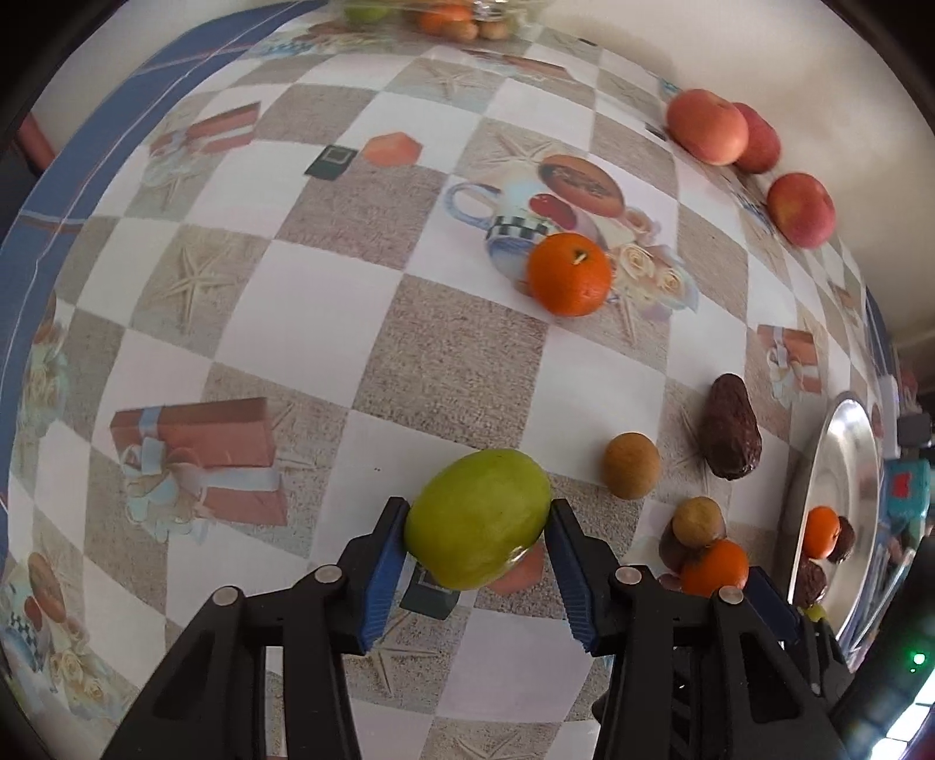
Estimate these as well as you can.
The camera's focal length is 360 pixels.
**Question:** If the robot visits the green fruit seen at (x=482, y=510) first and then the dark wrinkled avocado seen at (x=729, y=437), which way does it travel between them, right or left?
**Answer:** Right.

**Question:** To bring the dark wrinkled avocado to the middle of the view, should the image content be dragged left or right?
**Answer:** Left.

